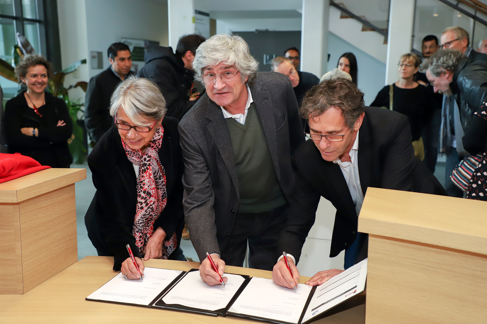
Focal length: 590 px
<question>What is the distance between the camera and the black-framed eyeglasses @ <326, 136>? No need to be exact.</question>
<answer>Approx. 7 feet.</answer>
<question>Which is nearer in depth, the dark trousers @ <255, 238> or the red ballpoint pen @ <289, 267>?</question>
<answer>The red ballpoint pen.</answer>
